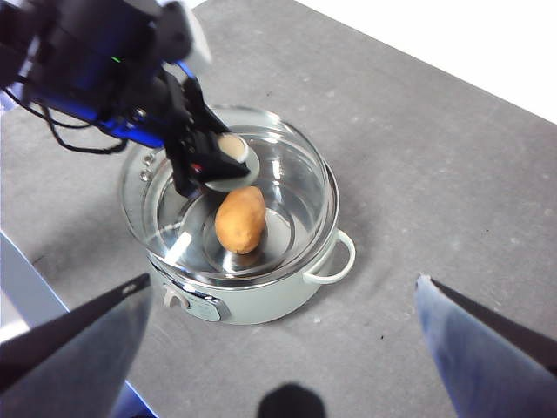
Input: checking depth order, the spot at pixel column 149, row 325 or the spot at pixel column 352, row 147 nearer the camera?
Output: The spot at pixel column 149, row 325.
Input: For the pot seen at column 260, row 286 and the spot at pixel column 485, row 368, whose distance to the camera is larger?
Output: The pot seen at column 260, row 286.
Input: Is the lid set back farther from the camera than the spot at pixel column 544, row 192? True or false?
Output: False.
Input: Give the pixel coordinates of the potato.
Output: column 241, row 219
